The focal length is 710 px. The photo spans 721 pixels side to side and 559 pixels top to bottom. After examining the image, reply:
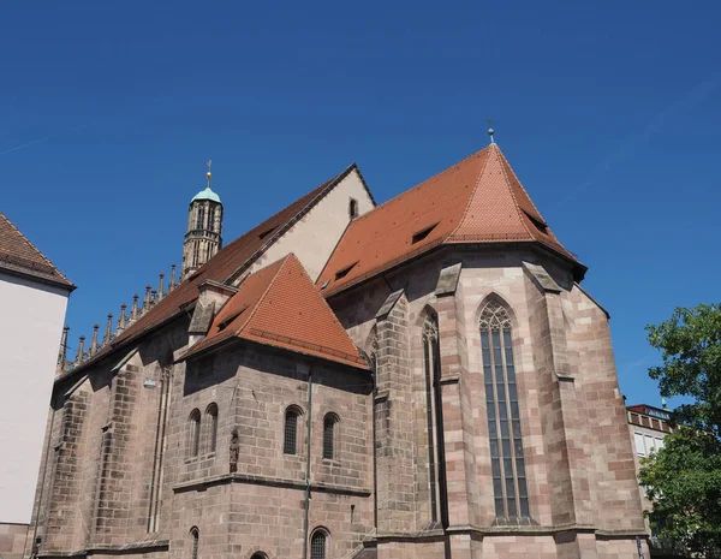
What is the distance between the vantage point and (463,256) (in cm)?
2016

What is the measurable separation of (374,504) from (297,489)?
105 inches

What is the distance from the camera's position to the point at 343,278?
2422 cm

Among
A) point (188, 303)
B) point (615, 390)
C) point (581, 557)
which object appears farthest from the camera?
point (188, 303)

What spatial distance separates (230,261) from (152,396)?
600cm

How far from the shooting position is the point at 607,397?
19.4m

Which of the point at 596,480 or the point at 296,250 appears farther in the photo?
the point at 296,250

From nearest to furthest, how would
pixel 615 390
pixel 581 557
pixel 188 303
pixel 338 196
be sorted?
pixel 581 557
pixel 615 390
pixel 188 303
pixel 338 196

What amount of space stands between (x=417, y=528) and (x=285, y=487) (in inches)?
140

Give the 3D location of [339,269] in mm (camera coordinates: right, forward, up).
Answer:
(-747, 25203, 342)

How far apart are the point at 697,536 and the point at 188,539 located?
1460cm

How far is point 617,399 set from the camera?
19219 mm

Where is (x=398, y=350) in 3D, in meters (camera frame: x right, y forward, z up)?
(1.05, 19.77, -1.98)

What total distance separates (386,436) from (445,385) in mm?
2198

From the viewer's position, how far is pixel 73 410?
28562 millimetres

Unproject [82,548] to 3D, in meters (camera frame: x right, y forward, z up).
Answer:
(-9.80, 25.00, -9.49)

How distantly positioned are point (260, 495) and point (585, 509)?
25.4 feet

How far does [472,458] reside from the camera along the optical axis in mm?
17672

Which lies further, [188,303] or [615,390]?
[188,303]

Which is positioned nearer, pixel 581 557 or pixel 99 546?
pixel 581 557

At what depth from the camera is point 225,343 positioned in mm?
18641

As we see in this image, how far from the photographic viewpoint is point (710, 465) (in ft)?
66.7

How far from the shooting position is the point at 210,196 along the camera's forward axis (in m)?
40.4
